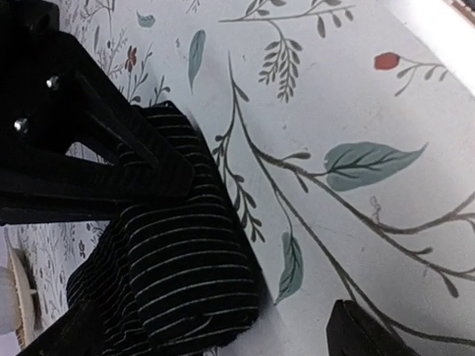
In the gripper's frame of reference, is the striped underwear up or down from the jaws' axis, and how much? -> The striped underwear is 0.2 in up.
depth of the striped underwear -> About 4.2 in.
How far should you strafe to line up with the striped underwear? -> 0.6 in to the left, more or less.
